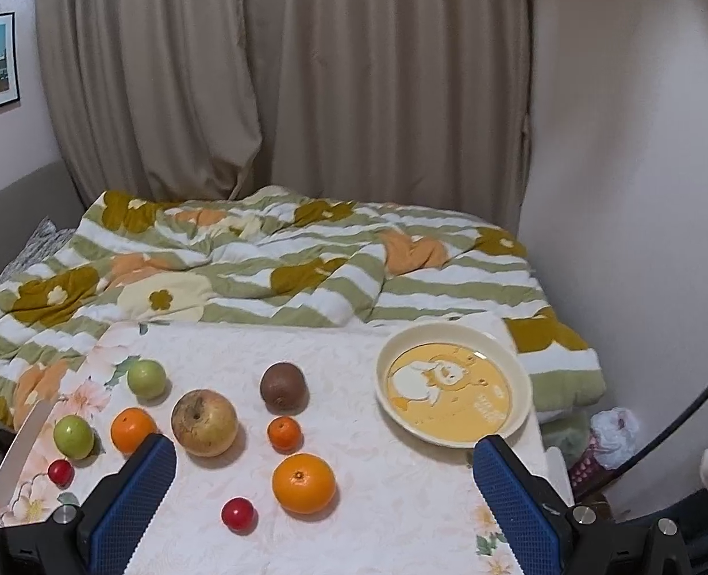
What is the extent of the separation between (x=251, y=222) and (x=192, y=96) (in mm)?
624

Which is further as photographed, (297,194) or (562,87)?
(297,194)

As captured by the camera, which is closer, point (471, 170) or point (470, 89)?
point (470, 89)

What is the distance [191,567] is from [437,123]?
1557mm

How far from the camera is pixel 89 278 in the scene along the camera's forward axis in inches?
35.44

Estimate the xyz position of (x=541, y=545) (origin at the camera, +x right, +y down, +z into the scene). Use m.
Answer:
(0.047, 0.058, 0.058)

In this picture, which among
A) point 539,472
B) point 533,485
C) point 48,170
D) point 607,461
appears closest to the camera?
point 533,485

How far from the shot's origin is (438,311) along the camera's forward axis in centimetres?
83.9

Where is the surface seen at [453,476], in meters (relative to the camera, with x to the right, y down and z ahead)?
(0.109, 0.193, 0.323)

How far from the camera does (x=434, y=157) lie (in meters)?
1.444

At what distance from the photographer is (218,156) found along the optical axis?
4.329 ft

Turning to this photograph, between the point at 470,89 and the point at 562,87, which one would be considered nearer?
the point at 562,87

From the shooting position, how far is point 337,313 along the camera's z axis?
768mm

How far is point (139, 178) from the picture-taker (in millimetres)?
1390

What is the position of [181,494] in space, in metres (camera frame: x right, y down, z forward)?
(-0.177, 0.210, 0.286)

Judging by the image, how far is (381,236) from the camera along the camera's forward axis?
43.59 inches

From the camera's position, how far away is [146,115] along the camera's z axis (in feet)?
3.948

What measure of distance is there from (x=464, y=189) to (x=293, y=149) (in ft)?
2.546

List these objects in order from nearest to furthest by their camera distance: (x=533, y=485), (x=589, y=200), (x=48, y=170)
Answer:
(x=533, y=485)
(x=589, y=200)
(x=48, y=170)

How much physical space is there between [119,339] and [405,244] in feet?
2.682

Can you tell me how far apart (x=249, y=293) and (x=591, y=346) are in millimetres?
990

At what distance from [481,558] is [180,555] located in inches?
11.42

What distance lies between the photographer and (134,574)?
0.654 feet
